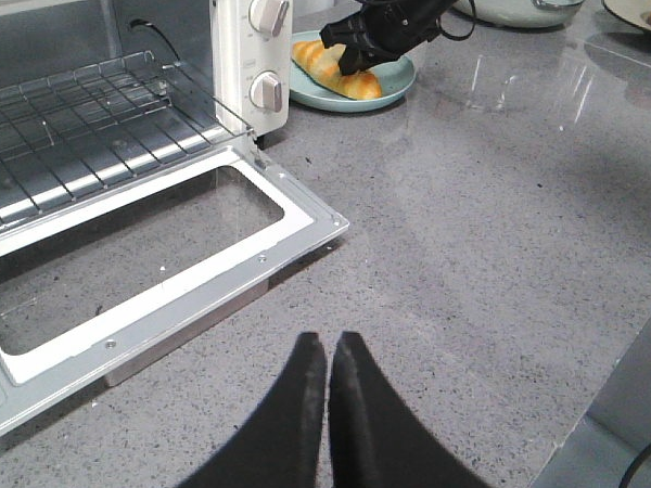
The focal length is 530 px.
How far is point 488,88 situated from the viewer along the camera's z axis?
2.334ft

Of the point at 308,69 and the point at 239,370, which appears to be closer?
the point at 239,370

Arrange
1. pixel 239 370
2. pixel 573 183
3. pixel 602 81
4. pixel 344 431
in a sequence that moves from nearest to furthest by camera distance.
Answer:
pixel 344 431 < pixel 239 370 < pixel 573 183 < pixel 602 81

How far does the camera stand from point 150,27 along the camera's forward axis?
0.511 metres

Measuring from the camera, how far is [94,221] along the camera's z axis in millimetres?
461

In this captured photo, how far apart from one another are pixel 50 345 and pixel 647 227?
52.5 cm

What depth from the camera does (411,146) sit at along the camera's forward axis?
1.954ft

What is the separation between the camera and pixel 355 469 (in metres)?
0.069

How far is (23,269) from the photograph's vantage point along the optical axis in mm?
417

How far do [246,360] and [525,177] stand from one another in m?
0.365

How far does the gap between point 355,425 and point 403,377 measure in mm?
315

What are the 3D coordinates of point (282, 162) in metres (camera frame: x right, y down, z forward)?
(-0.044, -0.085, 0.550)

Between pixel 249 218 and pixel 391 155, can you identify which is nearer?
pixel 249 218

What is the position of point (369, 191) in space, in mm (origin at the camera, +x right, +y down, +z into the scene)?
(44, -53, 530)

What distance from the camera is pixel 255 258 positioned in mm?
405

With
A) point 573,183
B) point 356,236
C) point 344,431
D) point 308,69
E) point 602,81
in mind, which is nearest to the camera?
point 344,431

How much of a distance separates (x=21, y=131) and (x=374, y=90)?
0.370 m

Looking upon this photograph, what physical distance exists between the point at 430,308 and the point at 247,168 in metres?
0.201

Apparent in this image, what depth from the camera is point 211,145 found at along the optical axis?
475 millimetres

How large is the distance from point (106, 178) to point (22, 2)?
0.151 m

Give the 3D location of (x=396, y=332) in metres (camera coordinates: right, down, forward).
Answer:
(0.054, 0.067, 0.409)

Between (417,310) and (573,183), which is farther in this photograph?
(573,183)

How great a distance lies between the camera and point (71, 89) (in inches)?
20.79
